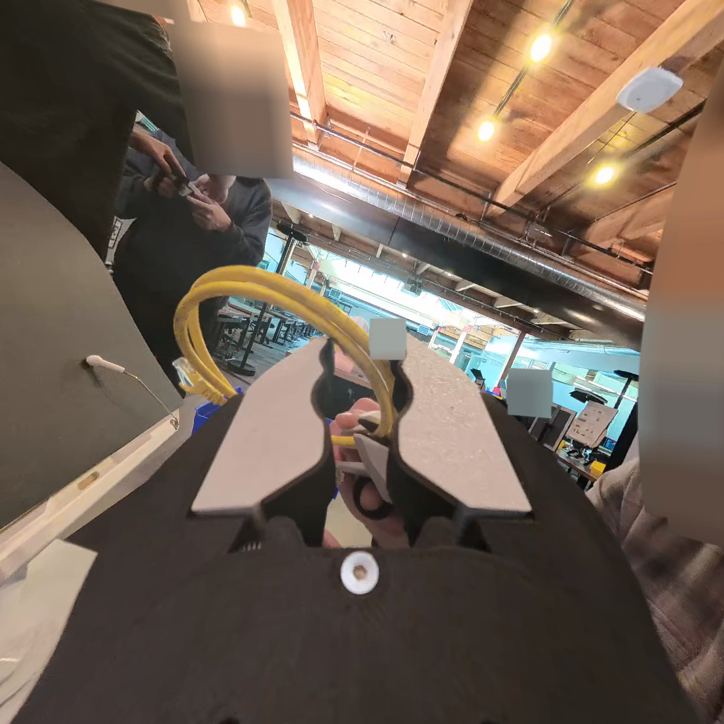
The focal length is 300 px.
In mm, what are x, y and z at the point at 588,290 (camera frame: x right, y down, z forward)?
(3025, -958, 4051)

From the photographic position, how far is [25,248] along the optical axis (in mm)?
257

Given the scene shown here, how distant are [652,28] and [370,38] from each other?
2030mm

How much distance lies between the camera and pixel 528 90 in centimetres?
254.2

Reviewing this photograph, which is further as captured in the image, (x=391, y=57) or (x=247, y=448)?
(x=391, y=57)

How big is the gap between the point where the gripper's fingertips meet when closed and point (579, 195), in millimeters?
4528

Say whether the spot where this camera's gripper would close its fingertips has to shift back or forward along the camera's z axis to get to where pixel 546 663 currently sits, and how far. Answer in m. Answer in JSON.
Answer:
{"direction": "back", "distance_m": 0.103}

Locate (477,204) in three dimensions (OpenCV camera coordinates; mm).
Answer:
(1557, -2133, 4105)

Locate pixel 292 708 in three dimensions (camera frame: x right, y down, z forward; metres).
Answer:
(-0.009, 0.042, 0.037)

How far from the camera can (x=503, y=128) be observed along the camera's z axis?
301.3cm

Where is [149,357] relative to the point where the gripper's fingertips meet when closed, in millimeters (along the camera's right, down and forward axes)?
(-248, 5, 210)

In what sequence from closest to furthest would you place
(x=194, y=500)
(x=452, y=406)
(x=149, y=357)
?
1. (x=194, y=500)
2. (x=452, y=406)
3. (x=149, y=357)

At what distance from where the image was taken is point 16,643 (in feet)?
0.78

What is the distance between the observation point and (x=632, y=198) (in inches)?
127.20

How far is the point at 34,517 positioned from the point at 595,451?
150.16 inches

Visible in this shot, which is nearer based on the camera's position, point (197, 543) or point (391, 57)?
point (197, 543)

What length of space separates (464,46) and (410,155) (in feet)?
3.32

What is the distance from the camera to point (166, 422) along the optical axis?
0.30 metres

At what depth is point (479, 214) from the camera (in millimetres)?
4216

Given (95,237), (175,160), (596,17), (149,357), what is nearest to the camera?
(149,357)

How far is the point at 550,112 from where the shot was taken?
265.9 centimetres

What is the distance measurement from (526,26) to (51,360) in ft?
10.83

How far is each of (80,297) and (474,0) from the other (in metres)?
3.18

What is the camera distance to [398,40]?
2.58 m

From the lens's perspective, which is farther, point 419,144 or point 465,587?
point 419,144

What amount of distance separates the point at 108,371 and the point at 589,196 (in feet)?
15.15

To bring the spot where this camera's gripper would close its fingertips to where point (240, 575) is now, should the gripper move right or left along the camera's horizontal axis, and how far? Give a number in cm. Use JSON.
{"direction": "left", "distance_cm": 2.0}
